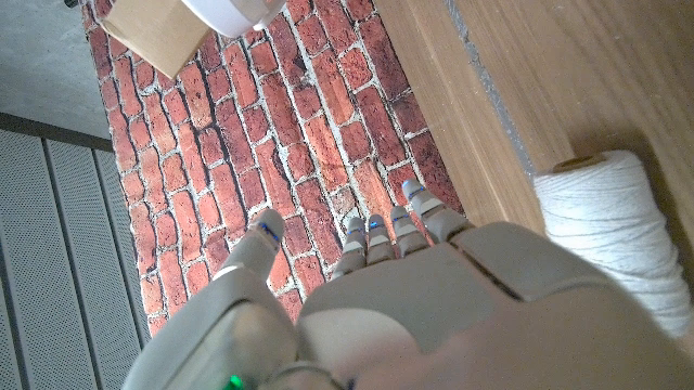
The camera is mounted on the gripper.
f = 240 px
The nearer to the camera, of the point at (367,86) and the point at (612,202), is the point at (612,202).
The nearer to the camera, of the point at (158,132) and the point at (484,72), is the point at (484,72).
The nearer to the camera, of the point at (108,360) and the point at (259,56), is the point at (259,56).
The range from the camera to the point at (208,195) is 63.2 cm.
